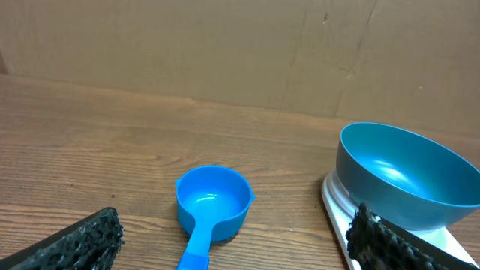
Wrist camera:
1. Ignoring the half of the frame that the part of the blue bowl at x=403, y=175 is missing from, which half remains to look at, left or right?
right
2. Which side edge, right or left, would the blue bowl at x=403, y=175 leave the frame through if it took the longest horizontal path out?
left
